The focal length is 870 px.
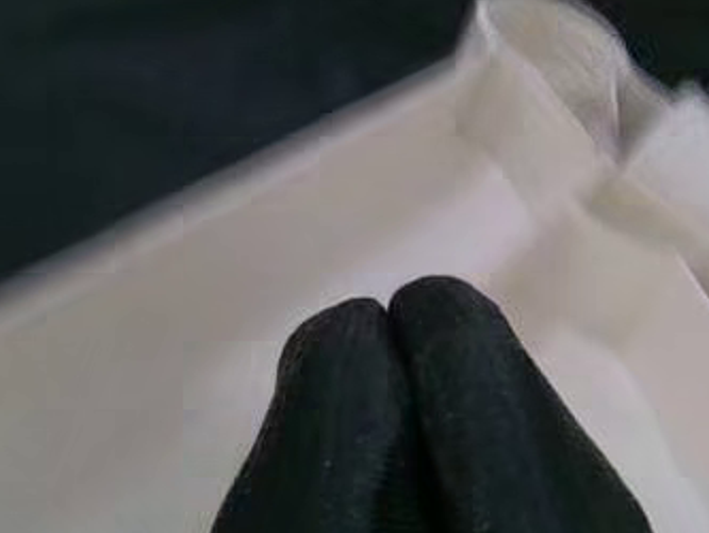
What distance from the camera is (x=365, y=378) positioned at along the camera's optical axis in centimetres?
7.2

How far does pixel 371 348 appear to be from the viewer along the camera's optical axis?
0.075m

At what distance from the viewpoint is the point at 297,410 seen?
70mm

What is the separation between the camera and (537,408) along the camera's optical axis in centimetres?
6.9

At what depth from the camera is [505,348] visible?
74 mm

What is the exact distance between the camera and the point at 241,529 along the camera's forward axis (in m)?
0.063

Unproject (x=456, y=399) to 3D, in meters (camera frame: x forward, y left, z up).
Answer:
(0.069, -0.008, -0.010)

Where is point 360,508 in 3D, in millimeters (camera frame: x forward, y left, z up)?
(62, 0, -17)

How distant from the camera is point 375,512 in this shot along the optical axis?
6.3 cm

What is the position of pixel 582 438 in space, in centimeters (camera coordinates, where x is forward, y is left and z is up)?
(6.9, -1.8, -1.3)

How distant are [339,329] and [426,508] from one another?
1.9 centimetres

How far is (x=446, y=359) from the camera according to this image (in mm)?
73

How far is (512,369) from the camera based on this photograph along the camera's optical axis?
71 millimetres
